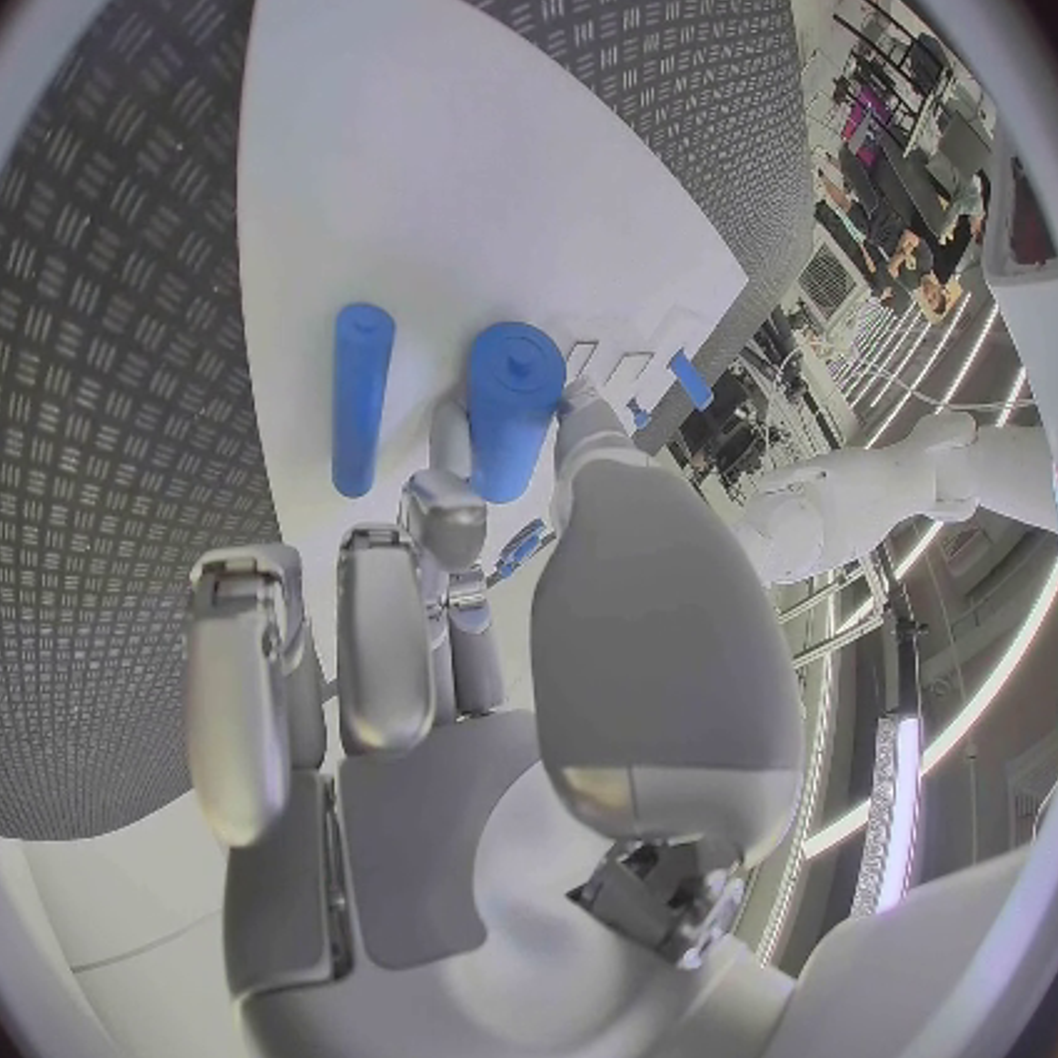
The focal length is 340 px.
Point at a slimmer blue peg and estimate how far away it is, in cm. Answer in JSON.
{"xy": [363, 395], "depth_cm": 7.4}
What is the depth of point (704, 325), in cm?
26.3
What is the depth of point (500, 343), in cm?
11.0
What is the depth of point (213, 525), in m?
0.088
